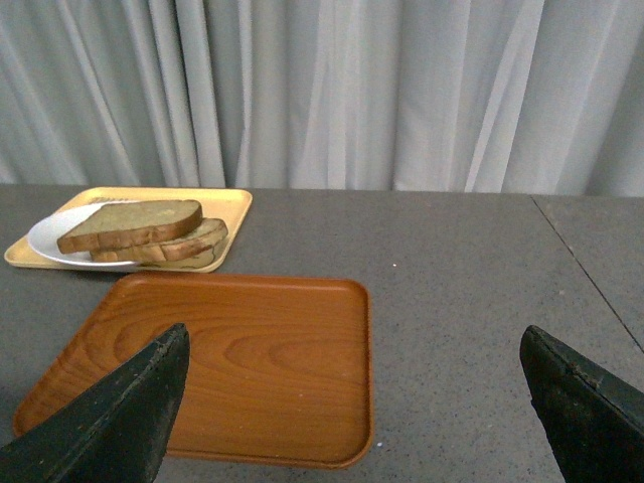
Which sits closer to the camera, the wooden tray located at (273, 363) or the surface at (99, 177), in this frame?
wooden tray located at (273, 363)
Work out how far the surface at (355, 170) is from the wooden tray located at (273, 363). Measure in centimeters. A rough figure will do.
41
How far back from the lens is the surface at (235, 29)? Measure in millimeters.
585
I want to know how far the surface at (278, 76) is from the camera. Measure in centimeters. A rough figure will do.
63
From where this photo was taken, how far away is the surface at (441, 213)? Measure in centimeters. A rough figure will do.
64
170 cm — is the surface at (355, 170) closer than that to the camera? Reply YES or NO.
YES
